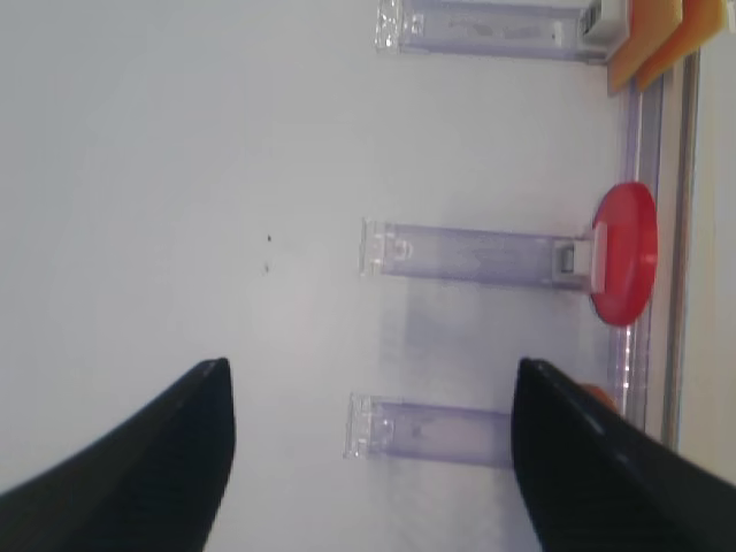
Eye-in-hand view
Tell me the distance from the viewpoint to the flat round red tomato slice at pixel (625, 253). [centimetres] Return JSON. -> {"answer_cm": 30}
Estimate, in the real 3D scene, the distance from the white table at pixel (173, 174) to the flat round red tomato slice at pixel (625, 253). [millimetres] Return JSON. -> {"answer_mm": 287}
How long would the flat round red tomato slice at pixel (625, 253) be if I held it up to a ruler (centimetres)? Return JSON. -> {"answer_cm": 8}
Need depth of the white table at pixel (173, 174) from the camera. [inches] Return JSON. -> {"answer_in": 15}
